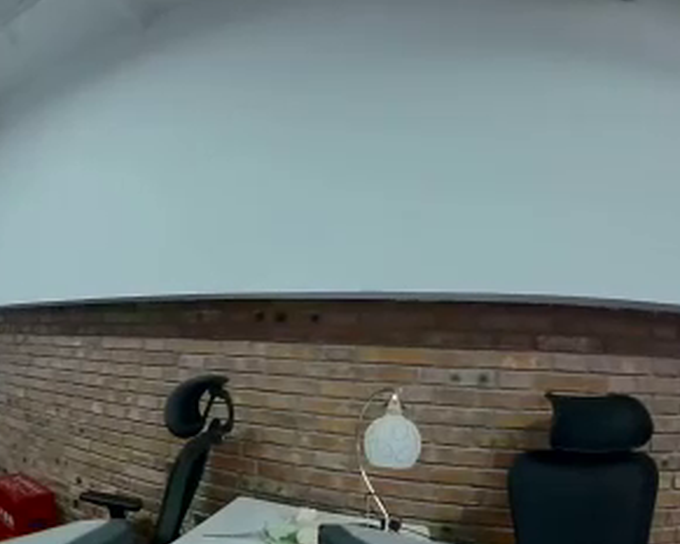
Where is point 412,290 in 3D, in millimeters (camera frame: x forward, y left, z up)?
(1023, -201, -49)

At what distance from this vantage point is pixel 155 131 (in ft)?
4.449

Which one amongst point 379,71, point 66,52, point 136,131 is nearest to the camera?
point 379,71

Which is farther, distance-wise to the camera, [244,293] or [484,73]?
[484,73]

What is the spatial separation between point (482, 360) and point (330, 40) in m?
1.259

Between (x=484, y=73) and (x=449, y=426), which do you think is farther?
(x=484, y=73)

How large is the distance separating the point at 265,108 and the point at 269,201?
1.303 ft

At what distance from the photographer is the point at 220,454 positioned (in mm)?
1050

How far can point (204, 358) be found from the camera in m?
1.170

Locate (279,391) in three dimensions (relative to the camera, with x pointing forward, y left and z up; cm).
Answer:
(110.5, 18.8, -38.6)

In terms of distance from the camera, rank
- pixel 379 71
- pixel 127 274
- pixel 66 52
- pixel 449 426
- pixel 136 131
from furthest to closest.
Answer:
pixel 66 52 → pixel 136 131 → pixel 379 71 → pixel 127 274 → pixel 449 426

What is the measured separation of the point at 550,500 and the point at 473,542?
309 mm

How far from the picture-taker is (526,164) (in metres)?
1.102

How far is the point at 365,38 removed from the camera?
1330mm

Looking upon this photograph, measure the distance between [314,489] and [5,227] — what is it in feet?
6.650

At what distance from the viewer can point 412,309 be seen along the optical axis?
114.3cm

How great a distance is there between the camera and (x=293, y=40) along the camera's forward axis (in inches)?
54.35

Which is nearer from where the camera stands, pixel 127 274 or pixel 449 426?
pixel 449 426

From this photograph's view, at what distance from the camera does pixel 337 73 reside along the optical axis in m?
1.292

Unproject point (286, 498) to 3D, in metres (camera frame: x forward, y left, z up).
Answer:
(0.983, 0.139, -0.720)

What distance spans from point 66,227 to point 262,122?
38.30 inches

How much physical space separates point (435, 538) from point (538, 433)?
0.436m

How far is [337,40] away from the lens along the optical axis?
134.6 centimetres
